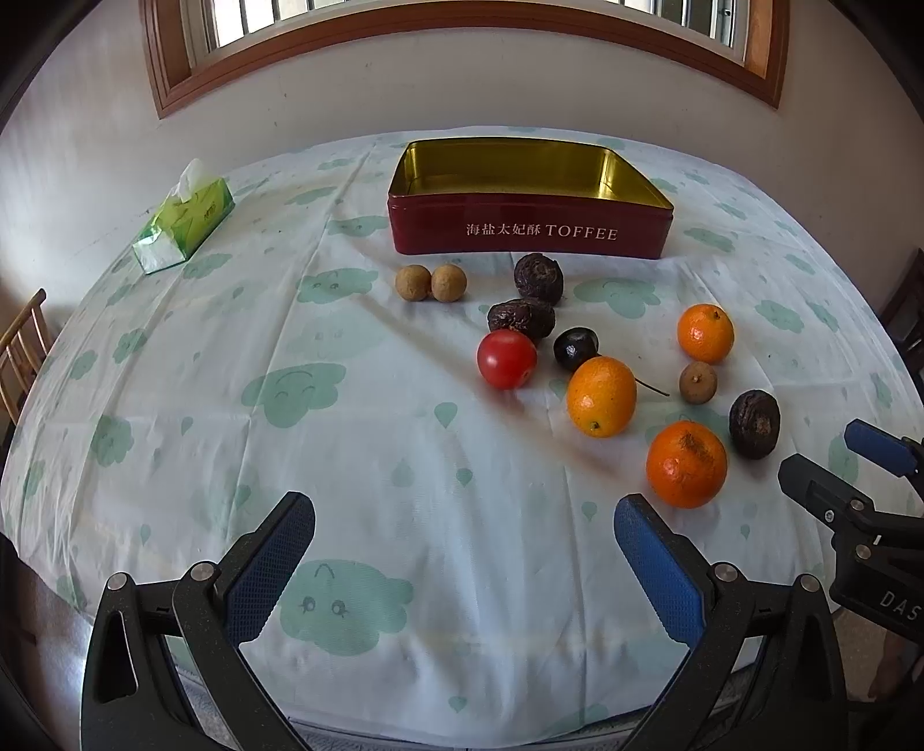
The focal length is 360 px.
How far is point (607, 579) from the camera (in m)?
0.13
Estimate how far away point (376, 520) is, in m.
0.15
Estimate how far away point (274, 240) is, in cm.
30.4
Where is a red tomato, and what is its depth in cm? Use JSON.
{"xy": [508, 356], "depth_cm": 17.5}
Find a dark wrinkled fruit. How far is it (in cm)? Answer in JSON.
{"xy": [537, 275], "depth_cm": 21.8}
